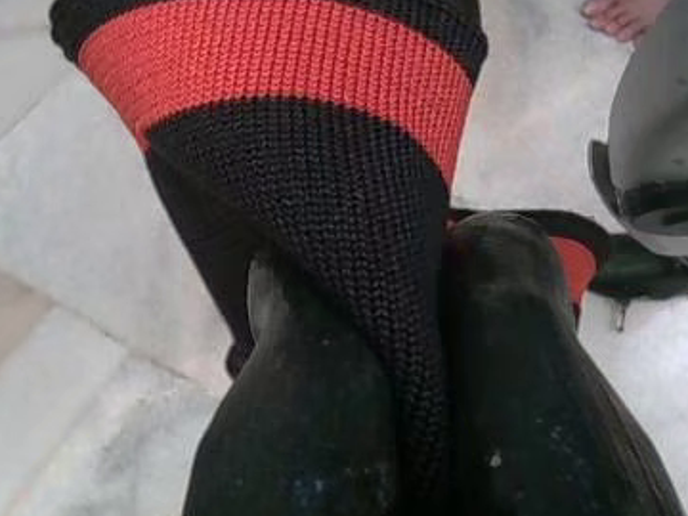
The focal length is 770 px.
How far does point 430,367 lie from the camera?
6.6 cm

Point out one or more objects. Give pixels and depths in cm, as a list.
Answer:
- red-banded collar (278, 81): 7.7 cm

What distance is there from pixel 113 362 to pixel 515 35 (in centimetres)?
57.6

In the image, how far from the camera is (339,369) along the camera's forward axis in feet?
0.204

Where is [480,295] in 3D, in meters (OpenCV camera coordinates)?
(0.013, 0.003, 0.073)

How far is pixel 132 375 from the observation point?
32.34 inches

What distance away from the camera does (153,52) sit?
8.3 cm

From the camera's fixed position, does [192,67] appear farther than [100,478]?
No

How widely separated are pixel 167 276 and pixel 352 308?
80.3cm

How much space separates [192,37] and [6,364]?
0.854m

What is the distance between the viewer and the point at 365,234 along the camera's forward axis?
0.071 meters

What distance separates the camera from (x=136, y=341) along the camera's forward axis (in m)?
0.831

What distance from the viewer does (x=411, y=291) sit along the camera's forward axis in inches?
2.73

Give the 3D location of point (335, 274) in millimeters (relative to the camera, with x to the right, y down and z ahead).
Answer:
(-1, 1, 70)

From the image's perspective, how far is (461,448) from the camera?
6.1 cm

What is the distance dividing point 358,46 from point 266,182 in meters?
0.017

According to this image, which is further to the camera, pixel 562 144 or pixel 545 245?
pixel 562 144
